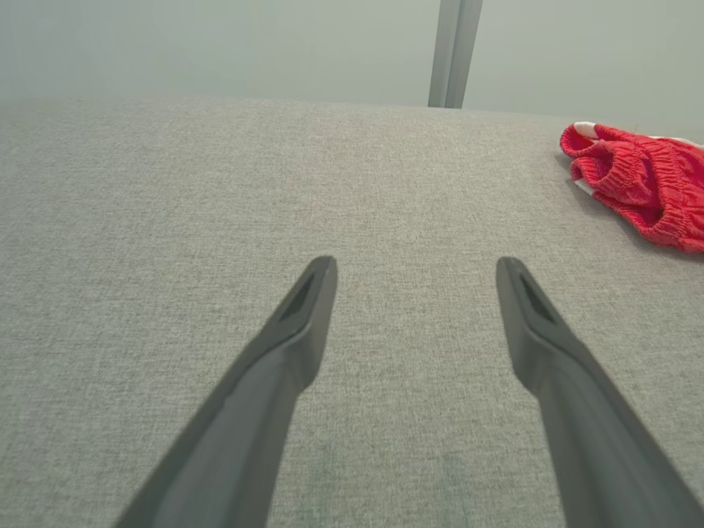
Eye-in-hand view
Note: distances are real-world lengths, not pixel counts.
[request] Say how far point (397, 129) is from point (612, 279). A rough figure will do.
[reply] 202 mm
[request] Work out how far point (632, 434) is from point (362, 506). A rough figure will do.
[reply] 106 mm
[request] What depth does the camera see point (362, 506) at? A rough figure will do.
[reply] 139 mm
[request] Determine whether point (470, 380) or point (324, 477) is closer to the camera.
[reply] point (324, 477)
